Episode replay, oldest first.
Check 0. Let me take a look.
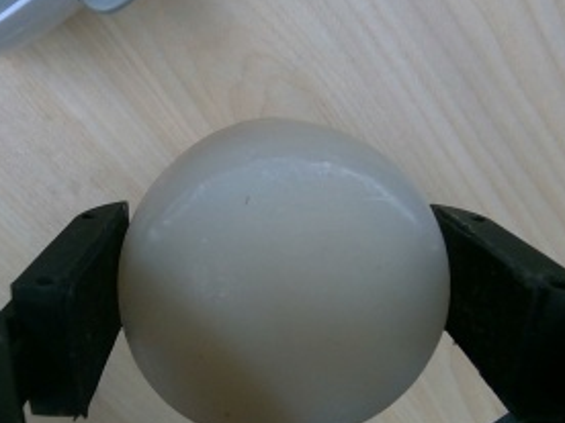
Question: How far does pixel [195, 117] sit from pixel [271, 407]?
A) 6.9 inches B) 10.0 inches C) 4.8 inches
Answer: C) 4.8 inches

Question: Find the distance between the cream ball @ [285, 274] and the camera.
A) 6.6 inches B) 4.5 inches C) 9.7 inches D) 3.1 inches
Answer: D) 3.1 inches

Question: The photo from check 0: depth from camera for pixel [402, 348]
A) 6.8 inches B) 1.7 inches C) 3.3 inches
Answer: C) 3.3 inches

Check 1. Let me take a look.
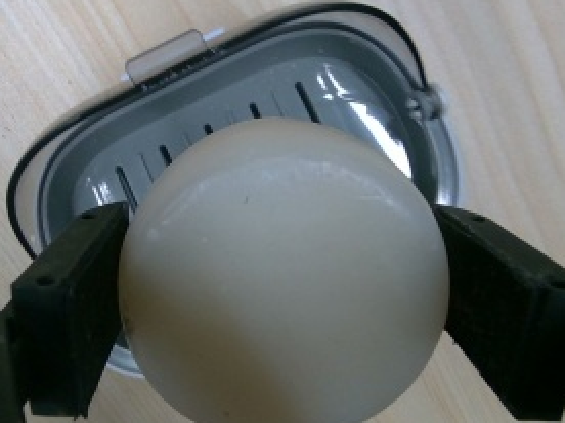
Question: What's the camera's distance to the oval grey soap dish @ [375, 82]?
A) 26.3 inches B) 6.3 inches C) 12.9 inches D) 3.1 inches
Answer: B) 6.3 inches

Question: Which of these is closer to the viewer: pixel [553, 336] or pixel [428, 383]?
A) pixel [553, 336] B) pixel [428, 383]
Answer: A) pixel [553, 336]

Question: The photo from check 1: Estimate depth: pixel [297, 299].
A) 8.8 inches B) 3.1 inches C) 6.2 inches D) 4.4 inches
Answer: B) 3.1 inches

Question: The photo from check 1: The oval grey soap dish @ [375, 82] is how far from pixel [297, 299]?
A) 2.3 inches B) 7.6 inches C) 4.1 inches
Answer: C) 4.1 inches

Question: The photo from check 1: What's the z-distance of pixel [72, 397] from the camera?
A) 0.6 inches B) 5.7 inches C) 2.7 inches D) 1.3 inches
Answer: C) 2.7 inches

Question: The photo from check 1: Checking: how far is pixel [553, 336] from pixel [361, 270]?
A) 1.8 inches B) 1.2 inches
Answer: B) 1.2 inches

